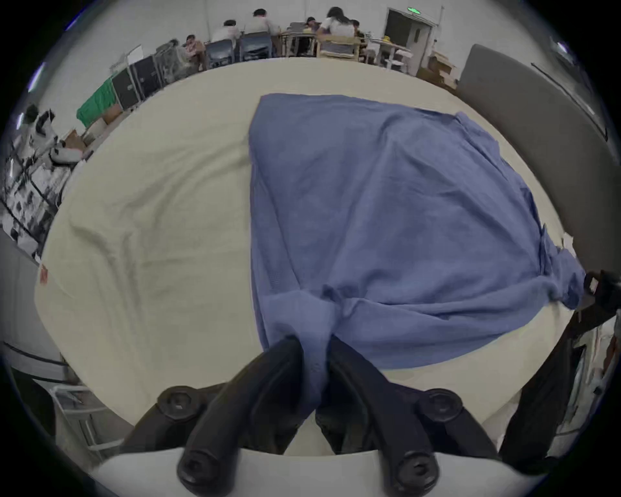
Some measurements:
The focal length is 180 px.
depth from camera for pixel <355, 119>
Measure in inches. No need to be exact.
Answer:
10 in.
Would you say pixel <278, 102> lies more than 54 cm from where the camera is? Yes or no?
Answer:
No.
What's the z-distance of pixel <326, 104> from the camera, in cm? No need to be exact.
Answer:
26 cm.
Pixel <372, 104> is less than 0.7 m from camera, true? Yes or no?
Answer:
Yes.
